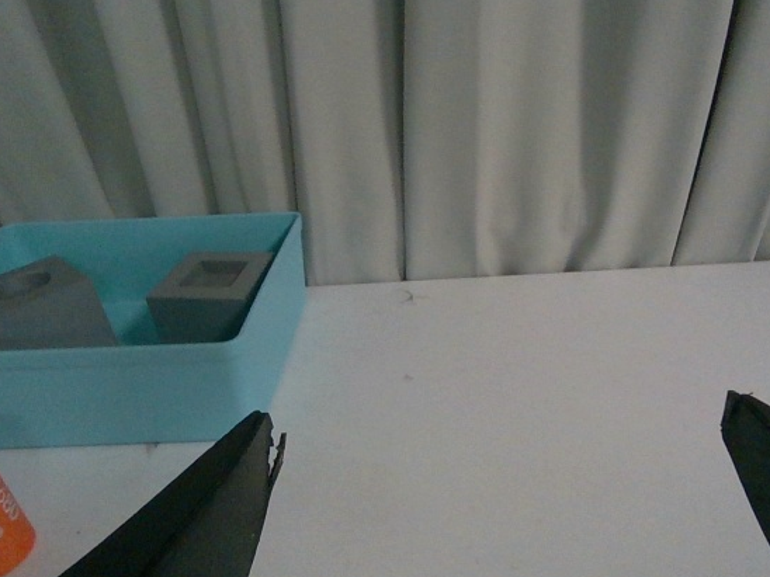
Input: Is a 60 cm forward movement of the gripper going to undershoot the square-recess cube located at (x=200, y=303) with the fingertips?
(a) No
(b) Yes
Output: (a) No
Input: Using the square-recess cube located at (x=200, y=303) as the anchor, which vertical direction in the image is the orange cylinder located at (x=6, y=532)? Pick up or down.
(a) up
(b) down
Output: (b) down
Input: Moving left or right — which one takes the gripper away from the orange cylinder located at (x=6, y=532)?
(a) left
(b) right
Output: (b) right
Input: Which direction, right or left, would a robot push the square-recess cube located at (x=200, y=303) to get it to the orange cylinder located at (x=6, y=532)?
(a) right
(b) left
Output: (b) left
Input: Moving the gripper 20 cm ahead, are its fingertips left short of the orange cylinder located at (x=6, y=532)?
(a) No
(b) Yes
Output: (a) No
